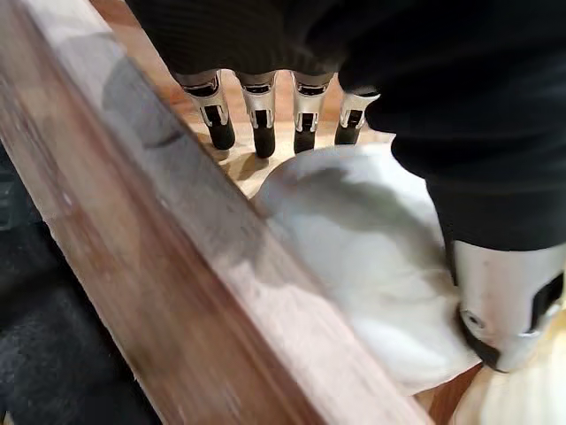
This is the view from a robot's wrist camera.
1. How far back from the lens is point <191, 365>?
That's 5.9 centimetres.
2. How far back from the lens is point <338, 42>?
That's 6.0 centimetres.
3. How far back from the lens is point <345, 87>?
That's 6.3 centimetres.
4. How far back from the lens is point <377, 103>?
That's 6.3 centimetres.
